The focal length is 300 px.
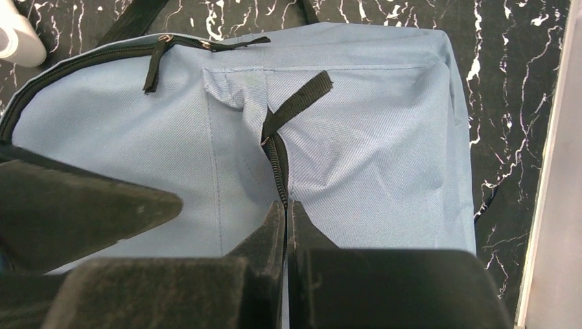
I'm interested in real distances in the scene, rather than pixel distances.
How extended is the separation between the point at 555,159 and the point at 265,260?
1.543ft

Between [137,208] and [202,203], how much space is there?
77 millimetres

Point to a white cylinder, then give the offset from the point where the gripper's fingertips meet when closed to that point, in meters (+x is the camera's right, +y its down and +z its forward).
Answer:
[17,41], offset (-0.259, -0.140, 0.137)

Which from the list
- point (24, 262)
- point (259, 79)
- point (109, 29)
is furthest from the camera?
point (109, 29)

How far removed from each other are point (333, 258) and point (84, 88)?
248mm

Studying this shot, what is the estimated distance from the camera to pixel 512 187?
38.4 cm

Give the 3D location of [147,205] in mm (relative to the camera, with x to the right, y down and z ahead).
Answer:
(-73, 20, 151)

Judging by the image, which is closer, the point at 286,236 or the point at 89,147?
the point at 286,236

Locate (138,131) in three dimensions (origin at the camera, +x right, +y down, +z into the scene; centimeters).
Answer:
(-11.2, -2.6, 21.7)

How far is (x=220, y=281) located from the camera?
0.032m

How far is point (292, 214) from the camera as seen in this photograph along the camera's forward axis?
0.118 meters

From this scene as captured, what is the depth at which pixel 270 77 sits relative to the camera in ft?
0.676

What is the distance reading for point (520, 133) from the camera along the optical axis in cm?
37.9

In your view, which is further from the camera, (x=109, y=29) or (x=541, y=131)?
(x=541, y=131)

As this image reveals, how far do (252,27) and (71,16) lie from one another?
0.203m

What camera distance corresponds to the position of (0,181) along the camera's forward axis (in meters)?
0.114

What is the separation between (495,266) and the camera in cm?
39.2

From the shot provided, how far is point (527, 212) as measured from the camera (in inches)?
15.32
